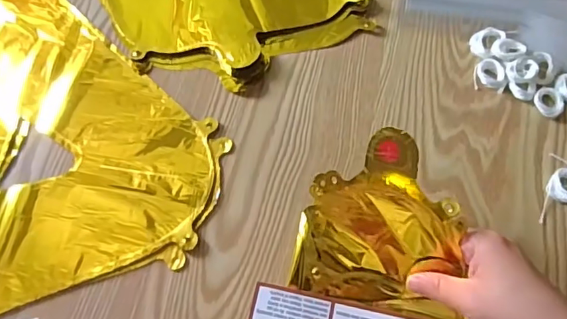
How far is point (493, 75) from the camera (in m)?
0.463
